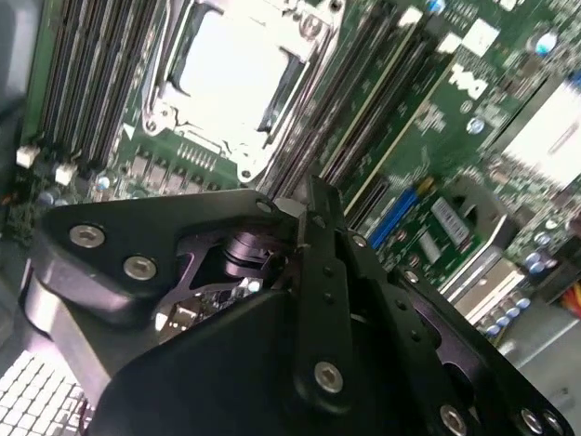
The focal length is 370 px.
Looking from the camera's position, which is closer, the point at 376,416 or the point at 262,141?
the point at 376,416

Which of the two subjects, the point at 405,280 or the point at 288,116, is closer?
the point at 405,280

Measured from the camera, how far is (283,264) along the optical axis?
118 mm

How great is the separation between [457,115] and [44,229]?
186 mm

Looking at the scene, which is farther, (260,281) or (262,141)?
(262,141)

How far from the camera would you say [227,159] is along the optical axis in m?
0.203

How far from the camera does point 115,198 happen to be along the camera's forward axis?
8.62 inches

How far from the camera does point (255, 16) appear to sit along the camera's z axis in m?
0.163

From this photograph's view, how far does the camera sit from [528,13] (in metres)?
0.165

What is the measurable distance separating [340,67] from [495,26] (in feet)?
0.240

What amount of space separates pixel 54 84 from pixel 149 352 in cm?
17.9

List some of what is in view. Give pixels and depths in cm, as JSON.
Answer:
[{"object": "processor socket", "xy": [232, 72], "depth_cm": 17.4}, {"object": "slot rails", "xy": [98, 79], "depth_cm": 18.3}]

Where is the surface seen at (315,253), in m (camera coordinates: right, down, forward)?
(0.007, 0.010, 0.105)

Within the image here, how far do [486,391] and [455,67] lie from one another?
0.148 m

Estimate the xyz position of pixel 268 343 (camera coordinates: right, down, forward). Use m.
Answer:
(-0.004, 0.025, 0.074)

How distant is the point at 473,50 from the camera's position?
0.173 meters

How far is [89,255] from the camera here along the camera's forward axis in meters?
0.070

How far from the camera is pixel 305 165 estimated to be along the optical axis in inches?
7.97
